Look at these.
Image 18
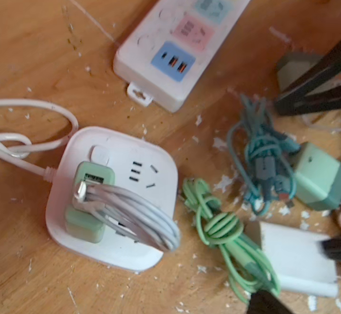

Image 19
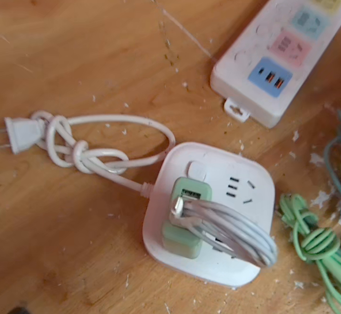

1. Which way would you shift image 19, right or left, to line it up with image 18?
left
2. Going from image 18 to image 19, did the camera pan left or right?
left
